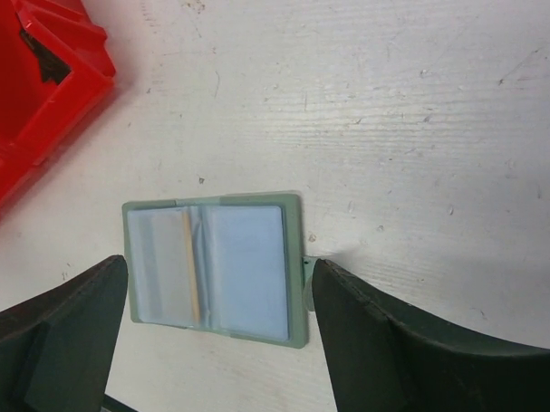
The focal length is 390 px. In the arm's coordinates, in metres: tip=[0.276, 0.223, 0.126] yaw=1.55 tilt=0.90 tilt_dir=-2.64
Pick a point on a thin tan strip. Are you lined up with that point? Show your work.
Thin tan strip: at (189, 263)
Where the gripper would land if it went straight down: (322, 224)
Gap right in the image ≈ -0.104 m
Gap up in the image ≈ -0.038 m
Image right, in the arm's axes = (cos(yaw), sin(yaw)) = (cos(1.55), sin(1.55)) = (0.021, 1.000)
Image up, in the arm's axes = (-sin(yaw), cos(yaw)) = (-1.000, 0.021)
Move = gap right × image right + gap up × image up = -0.104 × (0.021, 1.000) + (-0.038) × (-1.000, 0.021) = (0.036, -0.105) m
New position = tip + move = (0.276, 0.223) + (0.036, -0.105) = (0.312, 0.118) m
Distance to move = √(0.036² + (-0.105)²) = 0.111 m
Lined up (within 0.02 m)? 0.111 ≥ 0.02, so no
